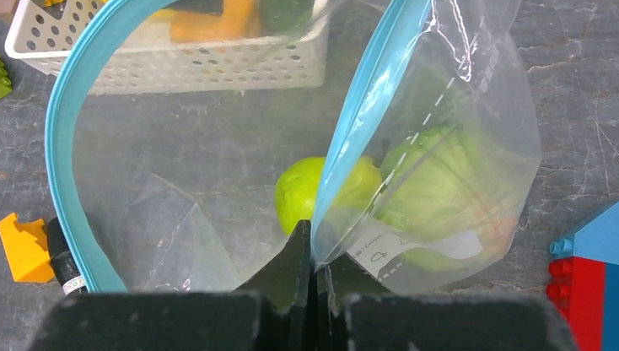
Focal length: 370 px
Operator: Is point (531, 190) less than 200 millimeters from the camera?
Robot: No.
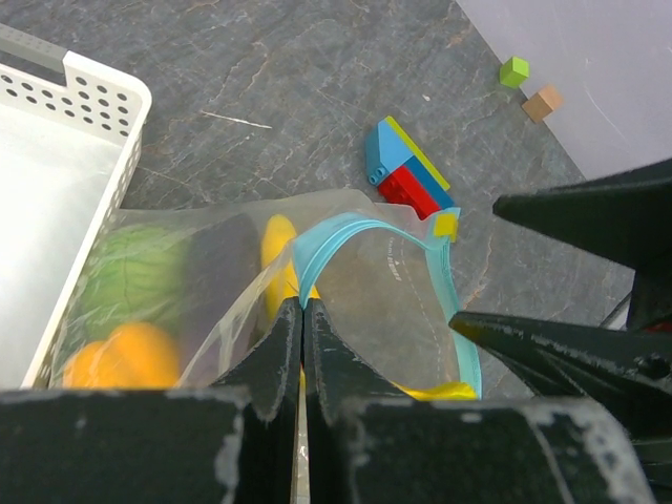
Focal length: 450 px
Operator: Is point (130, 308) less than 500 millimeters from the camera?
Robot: Yes.
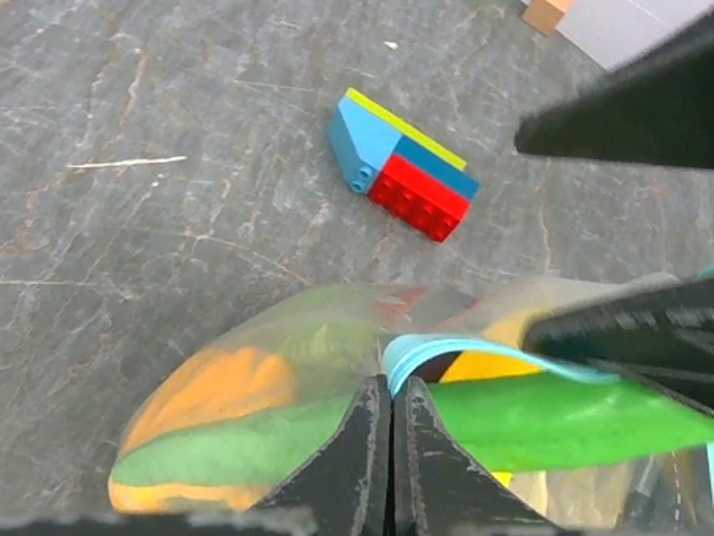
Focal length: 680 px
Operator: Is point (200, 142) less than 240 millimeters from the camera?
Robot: No.
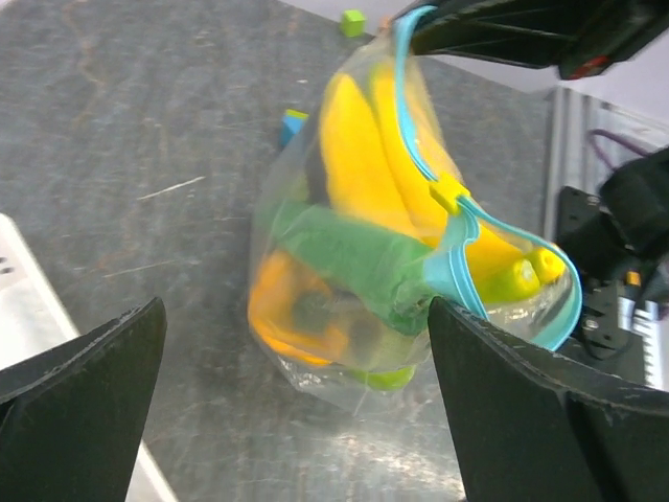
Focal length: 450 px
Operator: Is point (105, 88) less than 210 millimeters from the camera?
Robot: No.
